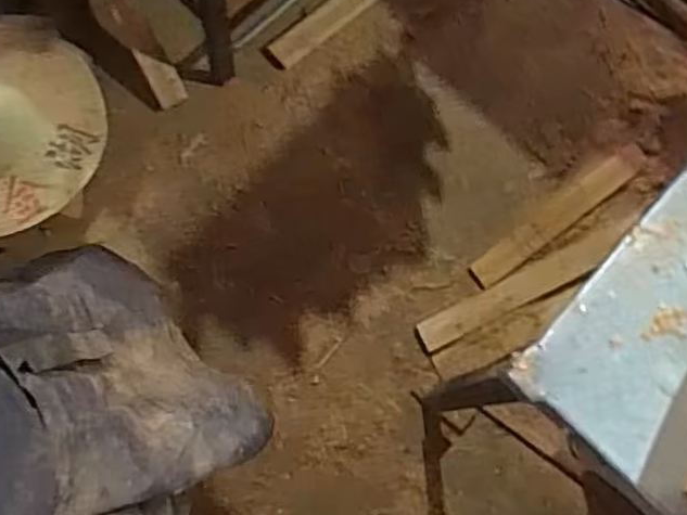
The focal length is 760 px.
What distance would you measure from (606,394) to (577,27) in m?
1.073

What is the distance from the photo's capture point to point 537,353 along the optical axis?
0.846 meters

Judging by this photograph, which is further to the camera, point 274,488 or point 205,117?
point 205,117

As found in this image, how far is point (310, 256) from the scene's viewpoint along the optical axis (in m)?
1.533

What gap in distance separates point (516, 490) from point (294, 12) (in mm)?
1051

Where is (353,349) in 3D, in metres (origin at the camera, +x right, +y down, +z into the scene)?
(0.019, 0.180, 1.483)

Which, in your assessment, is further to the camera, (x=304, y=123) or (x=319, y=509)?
(x=304, y=123)

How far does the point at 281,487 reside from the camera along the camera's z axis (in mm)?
1415

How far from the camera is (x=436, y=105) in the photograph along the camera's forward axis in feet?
5.320

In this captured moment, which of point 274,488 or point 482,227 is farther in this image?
point 482,227

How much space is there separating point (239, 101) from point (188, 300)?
0.428 m

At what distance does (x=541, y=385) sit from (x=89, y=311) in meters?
0.503

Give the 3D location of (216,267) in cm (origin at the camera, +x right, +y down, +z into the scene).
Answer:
(-25.1, 1.9, 149.2)

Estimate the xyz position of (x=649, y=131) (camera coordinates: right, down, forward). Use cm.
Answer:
(63.5, -26.2, 160.3)

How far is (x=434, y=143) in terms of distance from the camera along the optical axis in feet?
5.282

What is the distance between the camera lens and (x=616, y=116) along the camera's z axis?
1625mm

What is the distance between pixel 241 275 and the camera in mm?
1498

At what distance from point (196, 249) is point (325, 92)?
1.411 ft

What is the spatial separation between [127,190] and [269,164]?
0.292 metres

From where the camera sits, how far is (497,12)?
1.672 metres

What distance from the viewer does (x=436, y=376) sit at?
1457 mm
